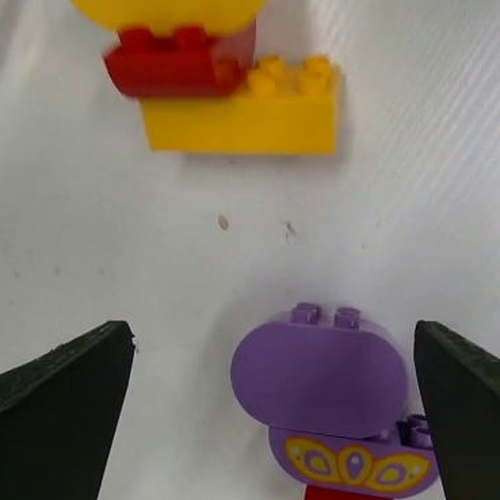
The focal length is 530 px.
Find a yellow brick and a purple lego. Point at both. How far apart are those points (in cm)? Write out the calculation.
Yellow brick: pixel (281, 111), depth: about 17.2 cm
Purple lego: pixel (315, 374), depth: about 18.6 cm
Gap in the image plane: about 8.9 cm
Depth gap = 18.6 - 17.2 = 1.4 cm
Distance = sqrt(gap in the image plane^2 + depth gap^2) = sqrt(8.9^2 + 1.4^2) = 9.0 cm
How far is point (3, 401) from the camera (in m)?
0.089
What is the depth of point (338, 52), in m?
0.196
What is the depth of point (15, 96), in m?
0.218
